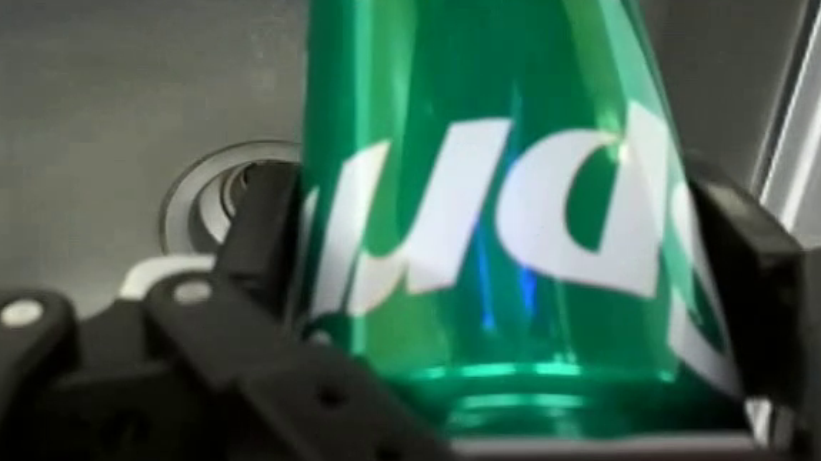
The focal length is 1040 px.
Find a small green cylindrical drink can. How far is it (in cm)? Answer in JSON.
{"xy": [506, 274], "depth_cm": 12.3}
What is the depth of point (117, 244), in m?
0.55
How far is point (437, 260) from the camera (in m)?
0.13
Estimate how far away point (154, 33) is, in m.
0.48
